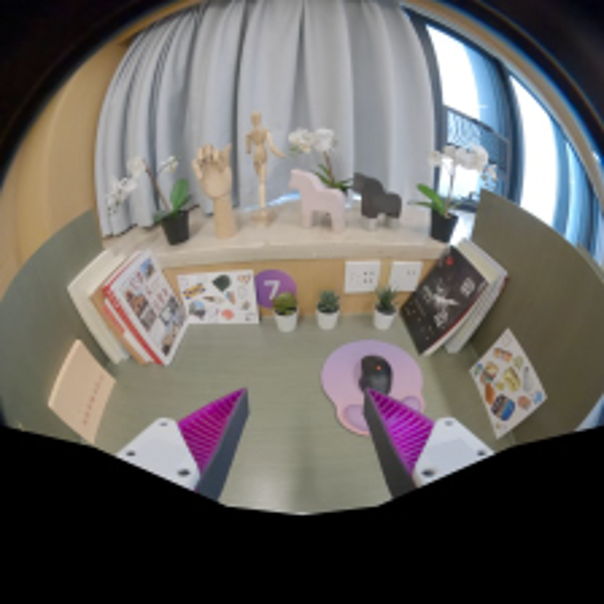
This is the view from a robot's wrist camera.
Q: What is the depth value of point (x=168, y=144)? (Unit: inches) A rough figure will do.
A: ~23in
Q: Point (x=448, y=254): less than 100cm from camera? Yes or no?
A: yes
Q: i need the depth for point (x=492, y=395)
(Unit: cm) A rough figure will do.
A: ~37cm
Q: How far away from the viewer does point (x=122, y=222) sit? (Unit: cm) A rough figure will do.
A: ~73cm
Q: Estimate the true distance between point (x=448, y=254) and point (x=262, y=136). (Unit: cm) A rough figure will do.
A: ~57cm
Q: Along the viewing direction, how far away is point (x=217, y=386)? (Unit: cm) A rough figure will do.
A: ~47cm
